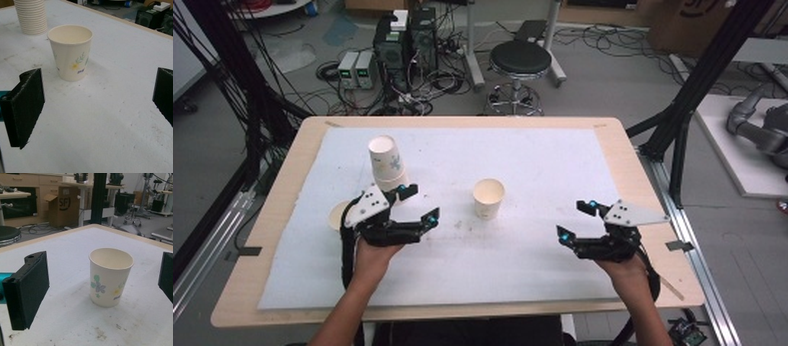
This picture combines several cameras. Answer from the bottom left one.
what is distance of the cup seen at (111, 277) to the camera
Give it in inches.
The camera is 8.7in from the cup seen at (111, 277).
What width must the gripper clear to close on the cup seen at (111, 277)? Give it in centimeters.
Just about 5.6cm.
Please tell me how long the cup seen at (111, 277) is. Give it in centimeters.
My estimate is 9.8cm.
